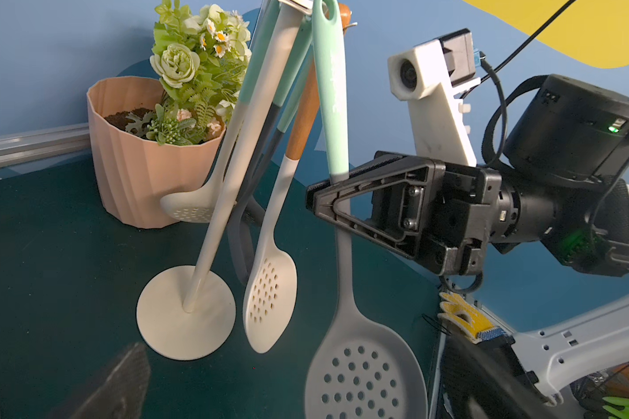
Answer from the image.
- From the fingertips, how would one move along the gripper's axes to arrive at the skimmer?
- 55mm to the right, 152mm down and 83mm forward in the gripper frame.
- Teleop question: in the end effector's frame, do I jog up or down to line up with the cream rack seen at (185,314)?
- In the tool frame, the vertical direction toward the cream rack seen at (185,314) is down.
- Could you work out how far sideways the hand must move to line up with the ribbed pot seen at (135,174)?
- About 220mm to the left.
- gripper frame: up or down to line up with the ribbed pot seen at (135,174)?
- For pointing at the ribbed pot seen at (135,174), the required vertical shift in the gripper frame is down.
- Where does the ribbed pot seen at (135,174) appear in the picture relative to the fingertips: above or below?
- In the picture, the ribbed pot seen at (135,174) is above the fingertips.
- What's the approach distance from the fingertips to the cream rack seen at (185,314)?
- 230mm in the pointing direction.
